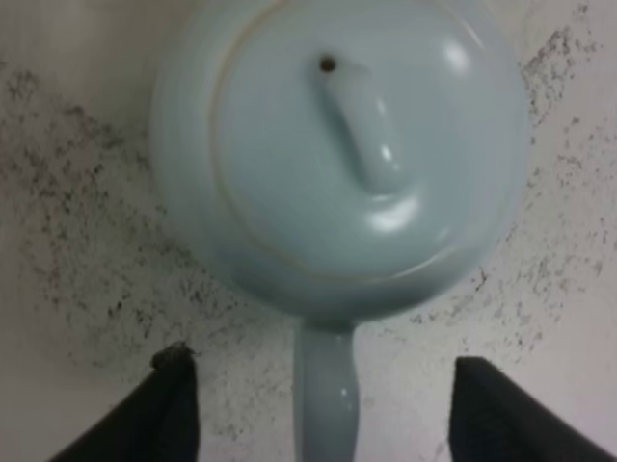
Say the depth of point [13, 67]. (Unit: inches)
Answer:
About 6.2 in.
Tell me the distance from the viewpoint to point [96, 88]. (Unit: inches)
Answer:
It's about 6.3 in away.
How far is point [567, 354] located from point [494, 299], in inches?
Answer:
About 1.1 in, straight-line.
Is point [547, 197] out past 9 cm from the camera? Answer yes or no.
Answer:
Yes.
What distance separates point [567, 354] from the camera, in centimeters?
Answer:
17.9 cm, roughly.
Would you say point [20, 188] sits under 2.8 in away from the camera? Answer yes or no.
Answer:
No.
